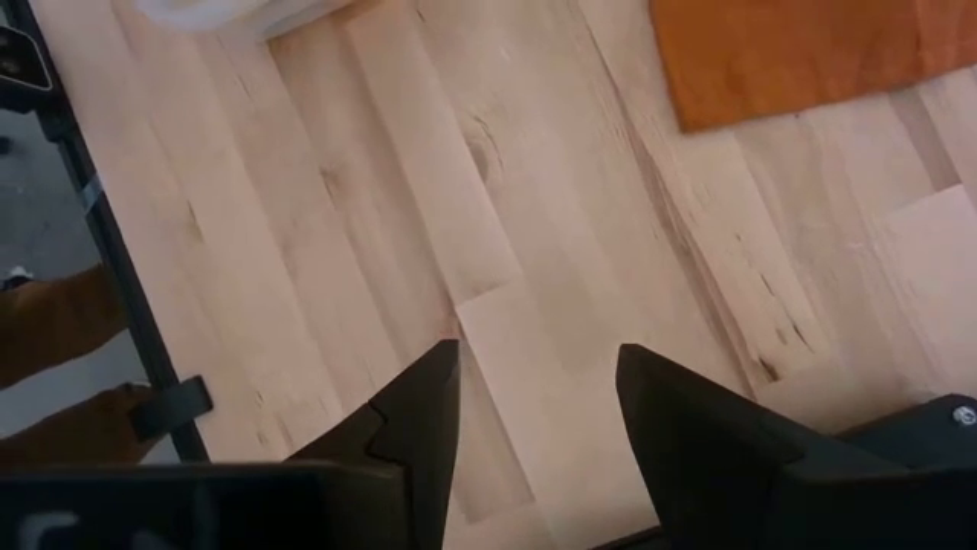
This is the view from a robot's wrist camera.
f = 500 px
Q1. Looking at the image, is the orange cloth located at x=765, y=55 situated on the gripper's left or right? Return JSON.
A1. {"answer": "right"}

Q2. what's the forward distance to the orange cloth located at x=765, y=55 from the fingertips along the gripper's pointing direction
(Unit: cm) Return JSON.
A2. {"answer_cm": 19.9}

